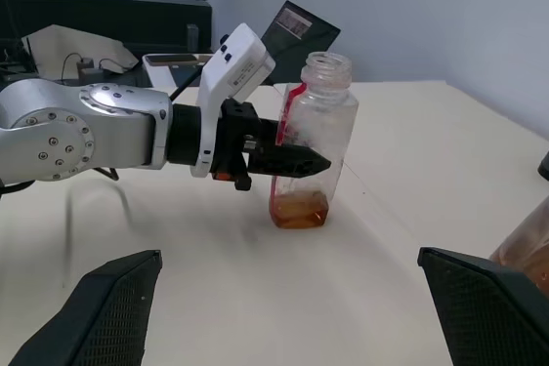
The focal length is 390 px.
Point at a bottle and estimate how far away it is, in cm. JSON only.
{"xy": [319, 110], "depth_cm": 30.4}
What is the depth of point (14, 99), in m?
0.251
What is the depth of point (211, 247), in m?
0.344
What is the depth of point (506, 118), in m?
0.684
